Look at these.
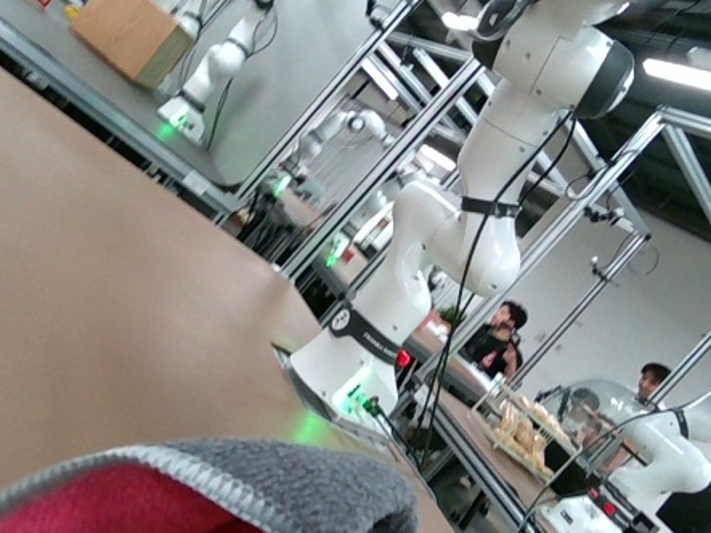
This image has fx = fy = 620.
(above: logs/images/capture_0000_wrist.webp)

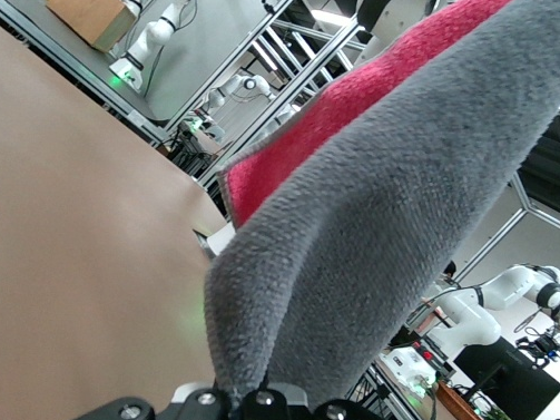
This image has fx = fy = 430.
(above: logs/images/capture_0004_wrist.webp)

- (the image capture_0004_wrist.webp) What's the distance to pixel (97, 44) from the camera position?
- Close to 101.8 inches.
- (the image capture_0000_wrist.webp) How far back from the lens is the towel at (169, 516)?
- I'd estimate 5.8 inches.
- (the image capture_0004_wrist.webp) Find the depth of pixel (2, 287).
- About 14.3 inches from the camera.
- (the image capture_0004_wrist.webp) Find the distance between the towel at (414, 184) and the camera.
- Estimated at 5.6 inches.
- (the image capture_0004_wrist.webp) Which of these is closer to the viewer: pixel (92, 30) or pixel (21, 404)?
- Pixel (21, 404), I think.
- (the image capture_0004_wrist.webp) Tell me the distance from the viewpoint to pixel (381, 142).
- The depth is 5.5 inches.
